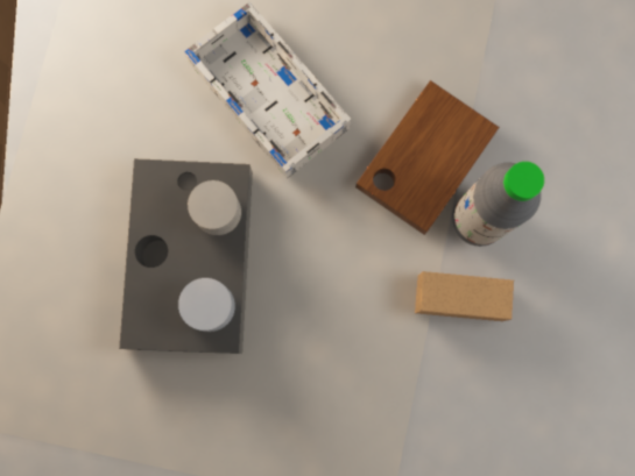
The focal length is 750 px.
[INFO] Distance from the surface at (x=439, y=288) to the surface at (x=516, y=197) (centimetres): 14.7
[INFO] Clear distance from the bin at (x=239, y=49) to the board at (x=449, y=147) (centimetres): 4.0
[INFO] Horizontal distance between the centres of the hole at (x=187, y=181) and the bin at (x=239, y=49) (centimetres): 12.4
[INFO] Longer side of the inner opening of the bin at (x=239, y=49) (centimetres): 14.5
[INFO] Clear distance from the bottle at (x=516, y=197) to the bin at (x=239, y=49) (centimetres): 13.4
